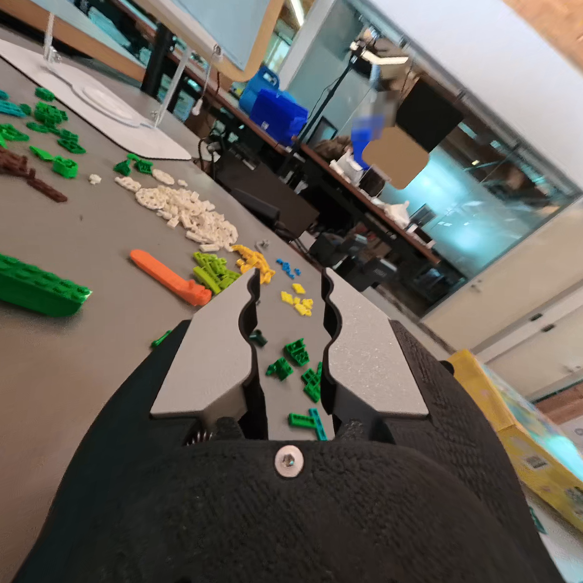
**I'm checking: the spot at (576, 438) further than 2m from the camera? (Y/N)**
Y.

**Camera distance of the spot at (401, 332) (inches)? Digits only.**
3.5

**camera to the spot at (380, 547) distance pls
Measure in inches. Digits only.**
1.6

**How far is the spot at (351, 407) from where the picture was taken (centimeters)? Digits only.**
6.8

